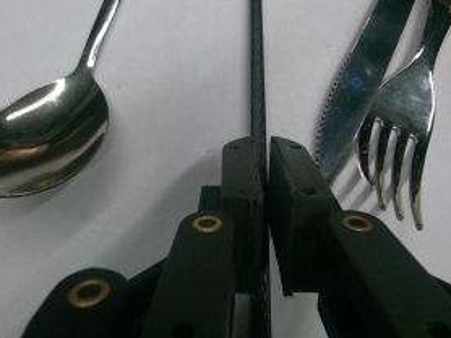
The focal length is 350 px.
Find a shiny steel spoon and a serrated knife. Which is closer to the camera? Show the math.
Shiny steel spoon: at (36, 142), depth ~ 9.5 cm
Serrated knife: at (356, 83), depth ~ 12.8 cm
Comparison: 9.5 < 12.8
Closer: shiny steel spoon
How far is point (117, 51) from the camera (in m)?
0.130
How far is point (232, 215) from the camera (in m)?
0.079
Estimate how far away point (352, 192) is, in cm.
11.6
